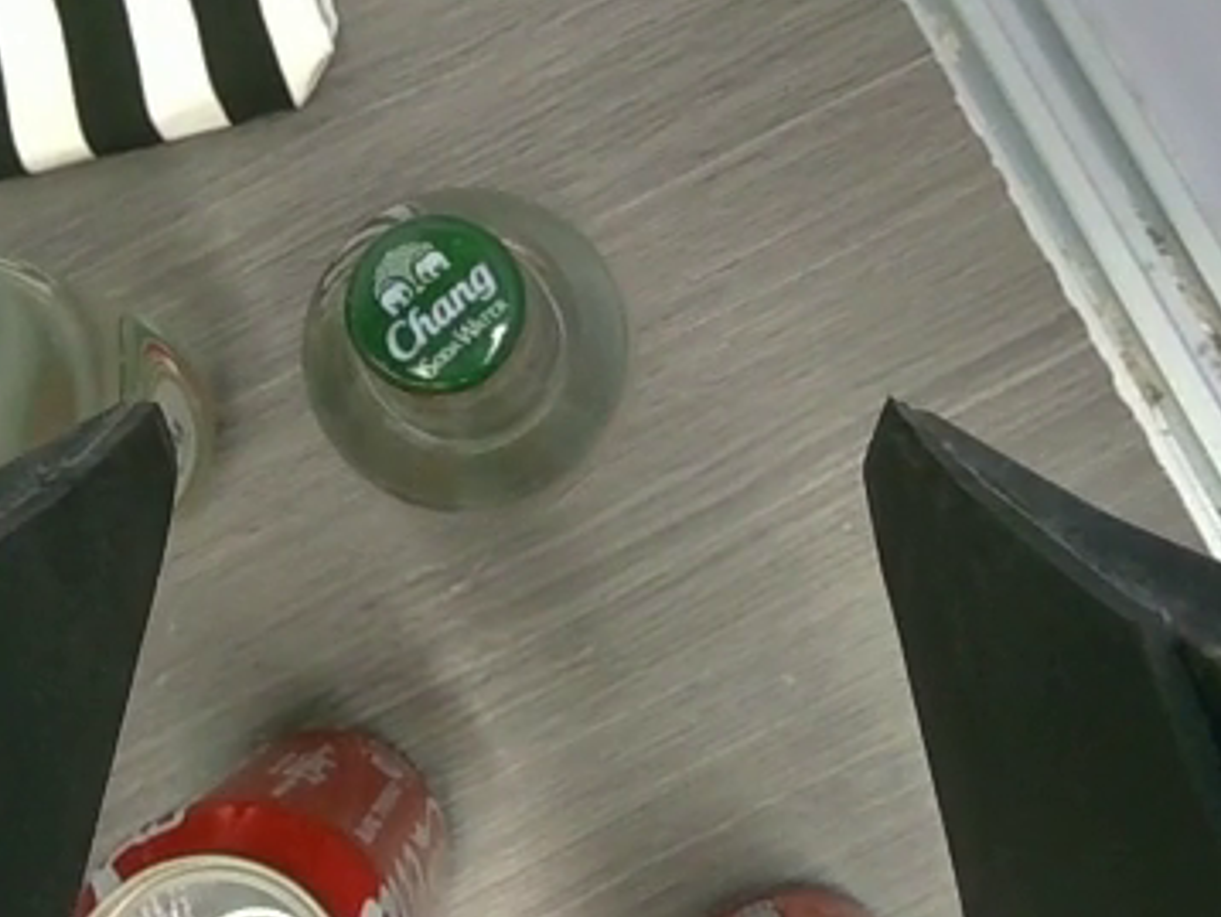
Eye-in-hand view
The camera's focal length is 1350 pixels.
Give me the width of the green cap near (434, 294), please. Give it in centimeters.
2.6 centimetres.
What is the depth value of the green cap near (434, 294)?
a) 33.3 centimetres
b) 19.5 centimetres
b
